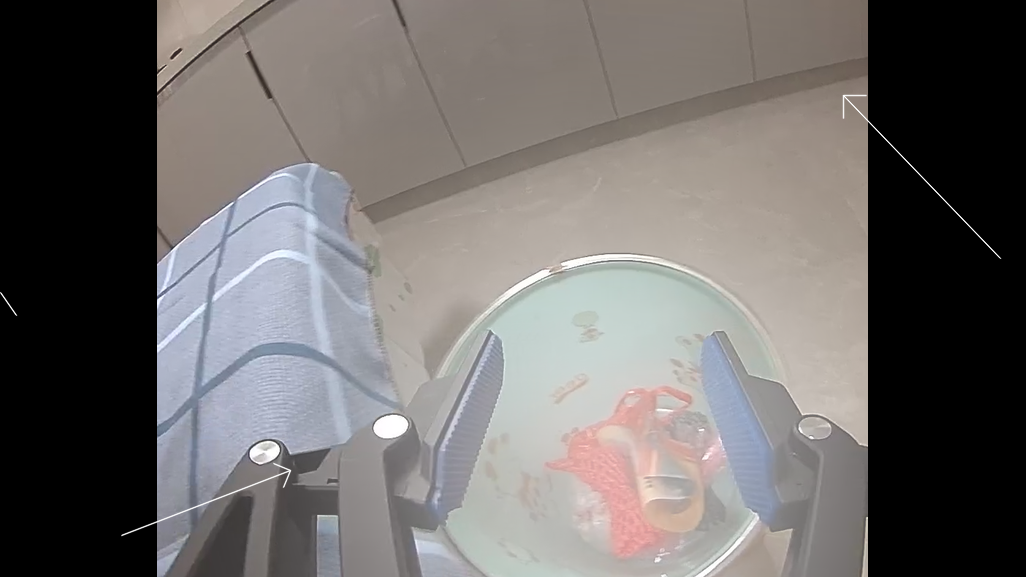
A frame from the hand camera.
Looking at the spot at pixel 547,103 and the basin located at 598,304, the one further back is the spot at pixel 547,103.
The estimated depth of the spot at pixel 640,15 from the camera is 90.4 cm.
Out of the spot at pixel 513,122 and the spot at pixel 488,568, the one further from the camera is the spot at pixel 513,122.
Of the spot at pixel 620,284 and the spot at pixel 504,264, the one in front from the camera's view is the spot at pixel 620,284.
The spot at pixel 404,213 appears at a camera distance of 133.7 cm.
